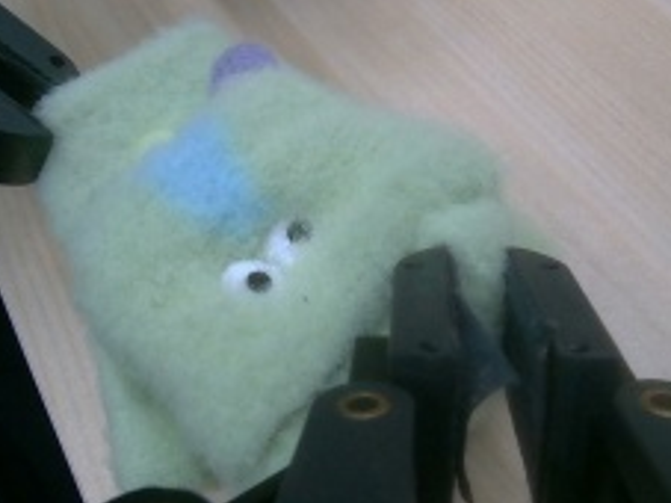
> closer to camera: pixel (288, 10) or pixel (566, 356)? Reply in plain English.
Pixel (566, 356) is closer.
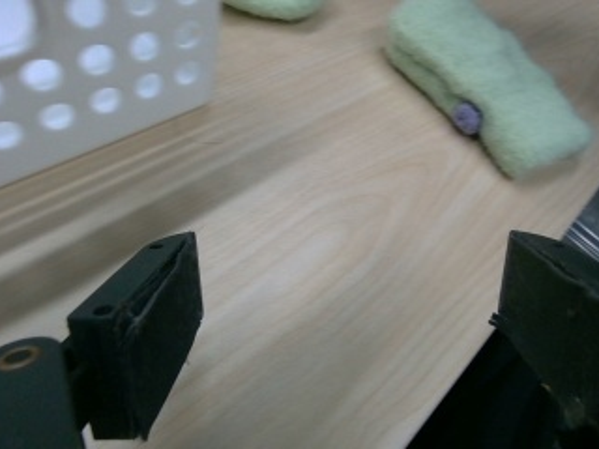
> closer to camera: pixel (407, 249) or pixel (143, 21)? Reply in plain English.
Pixel (143, 21) is closer.
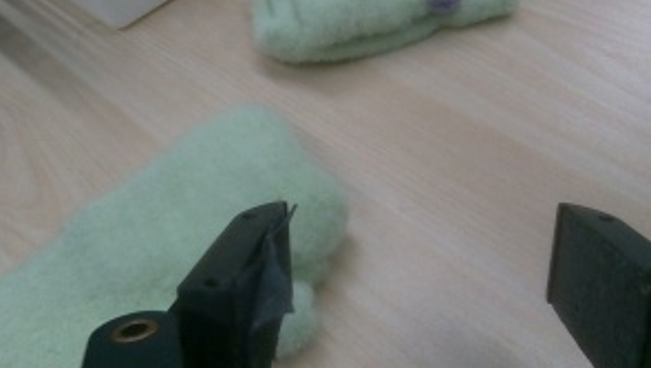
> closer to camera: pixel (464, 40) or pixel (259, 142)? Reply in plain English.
Pixel (259, 142) is closer.
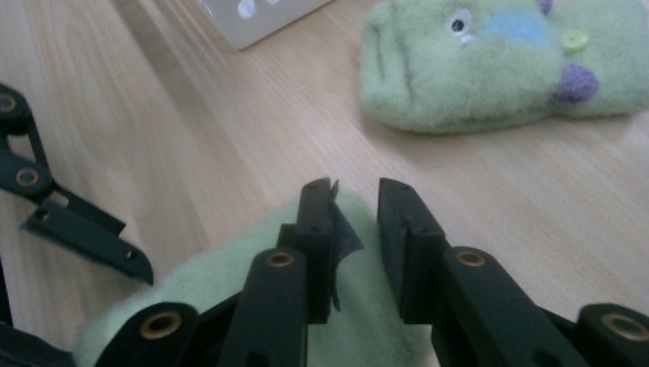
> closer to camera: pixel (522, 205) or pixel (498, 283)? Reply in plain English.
Pixel (498, 283) is closer.
